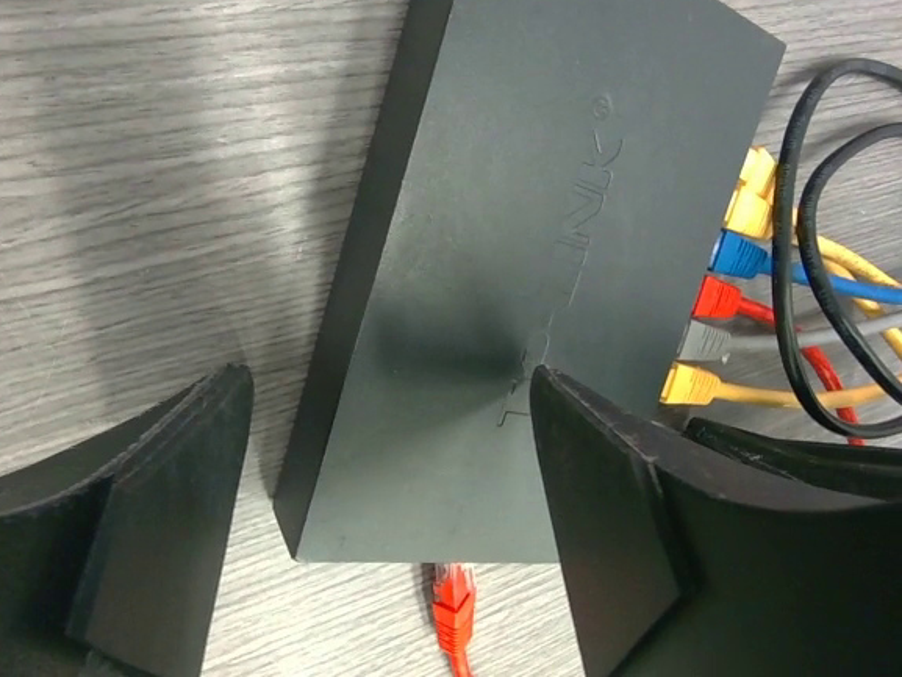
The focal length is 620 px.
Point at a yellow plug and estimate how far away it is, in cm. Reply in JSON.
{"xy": [691, 386], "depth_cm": 19.5}
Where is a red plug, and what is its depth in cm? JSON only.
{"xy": [455, 591], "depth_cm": 18.4}
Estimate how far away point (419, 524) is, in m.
0.156
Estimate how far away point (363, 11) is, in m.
0.142
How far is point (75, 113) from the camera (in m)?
0.125
